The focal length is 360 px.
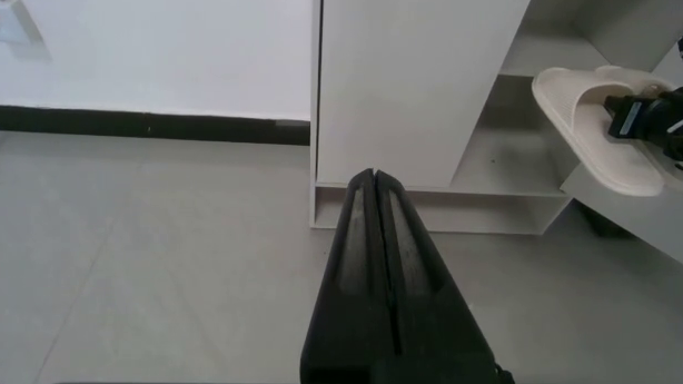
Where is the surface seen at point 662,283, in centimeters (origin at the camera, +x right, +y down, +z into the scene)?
(60.0, 17.1, 65.8)

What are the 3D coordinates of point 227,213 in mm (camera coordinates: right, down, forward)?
(-208, 38, 655)

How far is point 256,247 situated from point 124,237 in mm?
223

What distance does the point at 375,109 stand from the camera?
1.522 ft

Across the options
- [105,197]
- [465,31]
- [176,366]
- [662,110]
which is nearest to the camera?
[662,110]

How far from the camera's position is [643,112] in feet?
1.02

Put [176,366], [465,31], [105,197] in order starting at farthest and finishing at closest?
[105,197], [176,366], [465,31]

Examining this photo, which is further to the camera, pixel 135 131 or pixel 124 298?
pixel 135 131

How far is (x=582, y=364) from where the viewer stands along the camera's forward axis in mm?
550

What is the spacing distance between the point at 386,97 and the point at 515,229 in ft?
1.39

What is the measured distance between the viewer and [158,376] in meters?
0.49

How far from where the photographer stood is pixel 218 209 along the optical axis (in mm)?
659

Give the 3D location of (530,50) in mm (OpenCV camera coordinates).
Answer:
(272, -205, 519)

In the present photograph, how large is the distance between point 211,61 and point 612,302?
0.83 metres

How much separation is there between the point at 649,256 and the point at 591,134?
535 mm

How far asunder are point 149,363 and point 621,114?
63.1 cm

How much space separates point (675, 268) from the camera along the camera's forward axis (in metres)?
0.68

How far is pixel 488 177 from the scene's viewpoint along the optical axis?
0.60 meters

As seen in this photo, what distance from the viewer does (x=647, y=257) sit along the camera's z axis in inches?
27.06

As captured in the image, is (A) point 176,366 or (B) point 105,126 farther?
(B) point 105,126

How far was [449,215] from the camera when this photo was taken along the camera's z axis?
2.265ft

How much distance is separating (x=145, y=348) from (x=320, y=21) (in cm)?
49.4

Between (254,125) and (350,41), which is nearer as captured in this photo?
(350,41)
